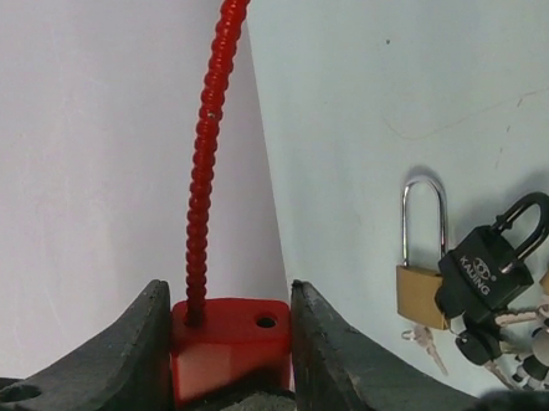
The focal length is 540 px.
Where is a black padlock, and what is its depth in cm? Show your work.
Pixel: (486, 275)
Edge pixels: (474, 230), (526, 289)
Span in the image = √((526 - 474)² + (289 - 230)²) = 79 px
Actual span ≈ 5.2 cm
Depth = focal length × actual span / span in the image = 540 × 5.2 / 79 = 35.5 cm
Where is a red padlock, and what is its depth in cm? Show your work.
Pixel: (237, 345)
Edge pixels: (227, 299), (234, 382)
Span in the image = √((234 - 227)² + (382 - 299)²) = 83 px
Actual span ≈ 2.3 cm
Depth = focal length × actual span / span in the image = 540 × 2.3 / 83 = 15.0 cm
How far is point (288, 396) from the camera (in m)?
0.140
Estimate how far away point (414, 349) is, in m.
0.490
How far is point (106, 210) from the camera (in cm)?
67.3
